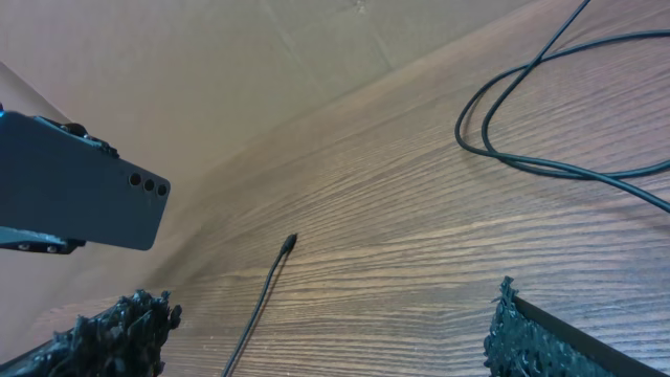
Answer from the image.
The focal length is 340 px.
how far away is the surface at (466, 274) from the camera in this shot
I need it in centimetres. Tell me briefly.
It's roughly 24.7 cm from the lens.
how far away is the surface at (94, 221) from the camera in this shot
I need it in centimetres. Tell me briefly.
It's roughly 28.2 cm from the lens.
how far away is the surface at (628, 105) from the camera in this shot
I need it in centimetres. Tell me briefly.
It's roughly 26.6 cm from the lens.
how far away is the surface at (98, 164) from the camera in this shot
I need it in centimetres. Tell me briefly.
It's roughly 28.0 cm from the lens.
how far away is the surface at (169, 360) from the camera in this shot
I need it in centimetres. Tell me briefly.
It's roughly 37.9 cm from the lens.
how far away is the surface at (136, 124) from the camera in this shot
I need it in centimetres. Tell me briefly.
It's roughly 83.8 cm from the lens.
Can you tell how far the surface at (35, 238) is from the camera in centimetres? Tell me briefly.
Close to 27.1 cm.
